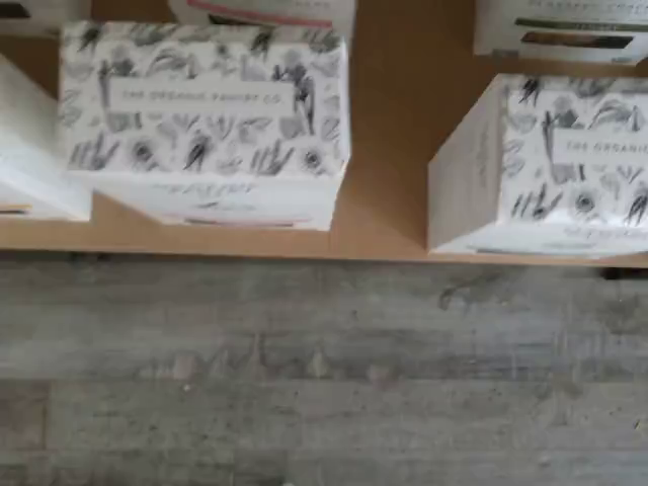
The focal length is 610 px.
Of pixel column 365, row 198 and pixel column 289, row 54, pixel column 365, row 198 is lower.
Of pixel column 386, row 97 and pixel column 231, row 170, pixel column 231, row 170 is higher.
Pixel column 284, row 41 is 186mm above the shelf.
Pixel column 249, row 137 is 185mm above the shelf.
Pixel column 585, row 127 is 188mm above the shelf.
